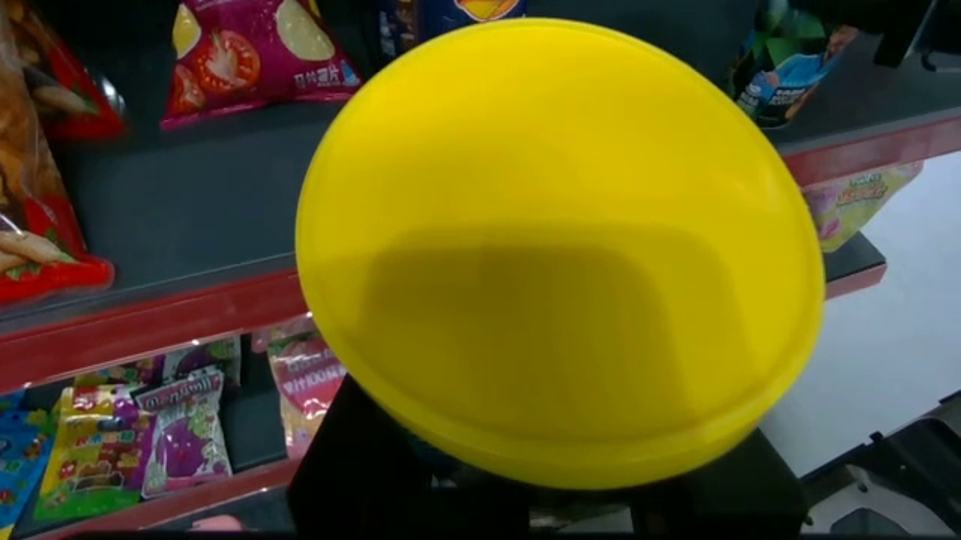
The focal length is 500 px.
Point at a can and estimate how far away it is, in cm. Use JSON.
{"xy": [792, 47], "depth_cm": 37.9}
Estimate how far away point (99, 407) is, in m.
0.650
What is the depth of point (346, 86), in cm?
41.5
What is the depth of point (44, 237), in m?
0.288
